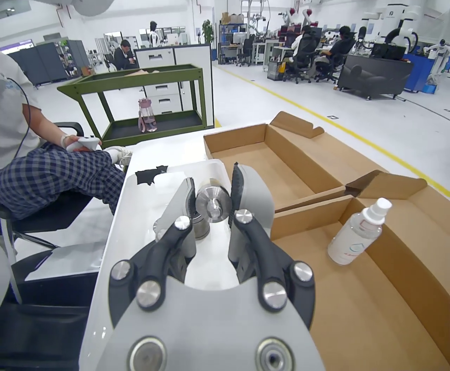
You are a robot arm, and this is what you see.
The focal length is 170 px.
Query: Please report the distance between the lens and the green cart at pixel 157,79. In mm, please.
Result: About 844 millimeters.
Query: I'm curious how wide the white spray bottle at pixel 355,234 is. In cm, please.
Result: About 4.1 centimeters.
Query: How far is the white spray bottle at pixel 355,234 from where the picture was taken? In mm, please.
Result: About 211 millimeters.
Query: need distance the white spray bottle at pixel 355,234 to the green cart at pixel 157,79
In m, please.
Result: About 0.987 meters.
